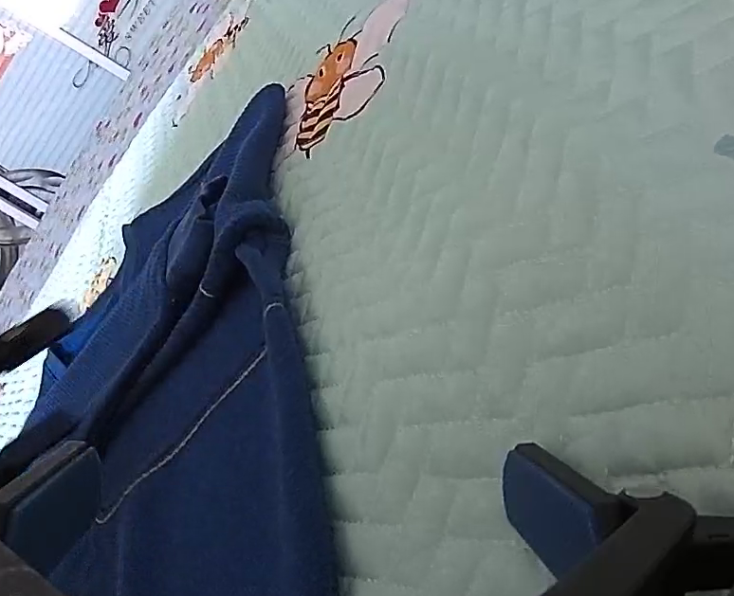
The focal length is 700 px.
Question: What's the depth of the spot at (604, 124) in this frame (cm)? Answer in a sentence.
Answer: I'd estimate 19.2 cm.

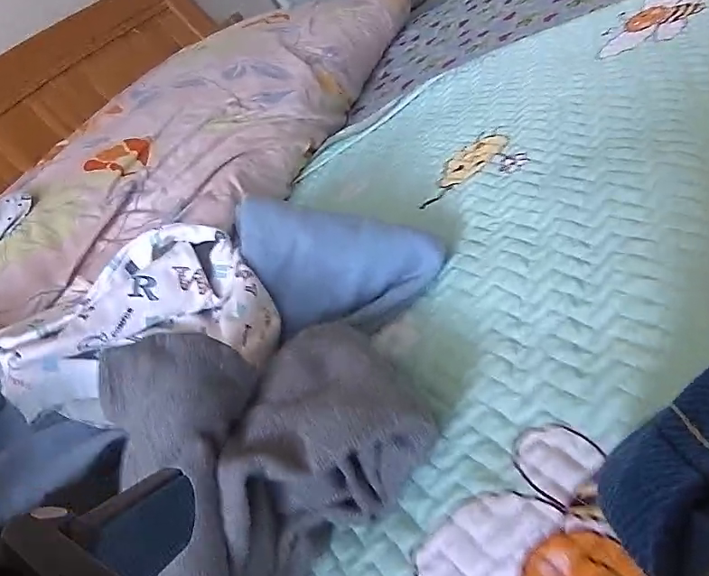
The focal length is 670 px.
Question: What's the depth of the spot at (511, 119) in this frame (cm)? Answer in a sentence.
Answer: I'd estimate 67.9 cm.

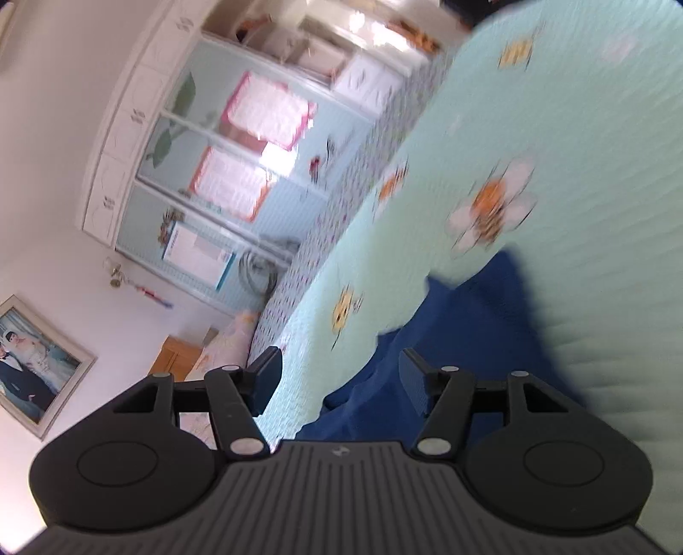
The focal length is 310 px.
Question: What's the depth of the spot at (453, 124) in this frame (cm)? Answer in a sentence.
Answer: I'd estimate 51.6 cm.

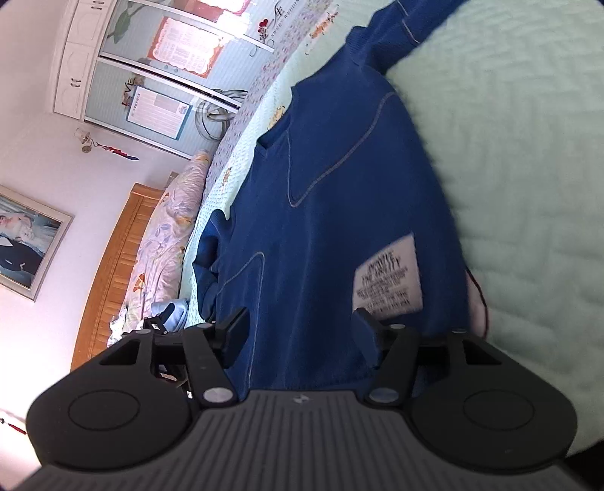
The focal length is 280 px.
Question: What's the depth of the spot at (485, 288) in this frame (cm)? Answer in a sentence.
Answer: I'd estimate 10.6 cm.

